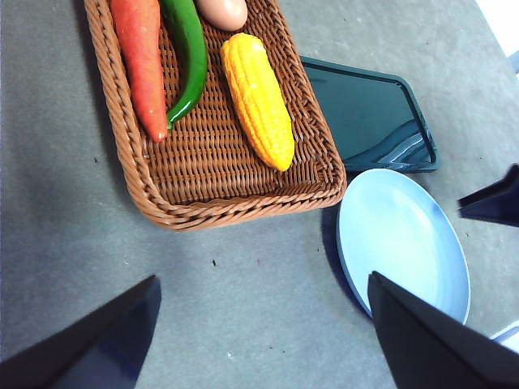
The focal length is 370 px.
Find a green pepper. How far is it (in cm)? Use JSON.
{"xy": [187, 57], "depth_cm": 34.2}
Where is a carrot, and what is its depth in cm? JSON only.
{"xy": [139, 61], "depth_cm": 30.2}
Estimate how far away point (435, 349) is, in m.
0.08
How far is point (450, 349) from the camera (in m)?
0.08
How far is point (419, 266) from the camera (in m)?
0.45
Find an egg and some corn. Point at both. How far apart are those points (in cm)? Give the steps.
Egg: at (222, 12), depth ≈ 38.3 cm
Corn: at (257, 99), depth ≈ 34.1 cm
Gap in the image plane ≈ 10.7 cm
Depth gap = 38.3 - 34.1 = 4.2 cm
Total distance = √(gap in the image plane² + depth gap²) = √(10.7² + 4.2²) = 11.5 cm
